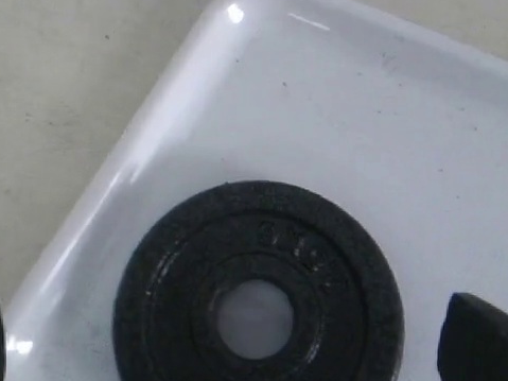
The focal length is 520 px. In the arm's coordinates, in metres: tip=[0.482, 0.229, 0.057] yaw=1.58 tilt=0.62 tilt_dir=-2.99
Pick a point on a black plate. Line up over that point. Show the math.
Black plate: at (176, 321)
Going straight down, the gripper lands at: (234, 330)
Error right in the image ≈ -0.017 m
Error up in the image ≈ 0.002 m
Image right, in the arm's axes = (cos(yaw), sin(yaw)) = (cos(1.58), sin(1.58)) = (-0.009, 1.000)
Image up, in the arm's axes = (-sin(yaw), cos(yaw)) = (-1.000, -0.009)
Move = error right · image right + error up · image up = -0.017 · (-0.009, 1.000) + 0.002 · (-1.000, -0.009) = (-0.002, -0.017) m
Goal = tip + move = (0.482, 0.229) + (-0.002, -0.017) = (0.480, 0.212) m
Distance to move = √((-0.002)² + (-0.017)²) = 0.017 m
Lined up to begin with (within 0.02 m)? 0.017 < 0.02, so yes
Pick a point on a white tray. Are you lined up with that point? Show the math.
White tray: at (334, 98)
Going straight down, the gripper lands at: (234, 330)
Error right in the image ≈ 0.034 m
Error up in the image ≈ 0.081 m
Image right, in the arm's axes = (cos(yaw), sin(yaw)) = (cos(1.58), sin(1.58)) = (-0.009, 1.000)
Image up, in the arm's axes = (-sin(yaw), cos(yaw)) = (-1.000, -0.009)
Move = error right · image right + error up · image up = 0.034 · (-0.009, 1.000) + 0.081 · (-1.000, -0.009) = (-0.081, 0.033) m
Goal = tip + move = (0.482, 0.229) + (-0.081, 0.033) = (0.401, 0.262) m
Distance to move = √((-0.081)² + 0.033²) = 0.087 m
Lined up (within 0.02 m)? 0.087 ≥ 0.02, so no
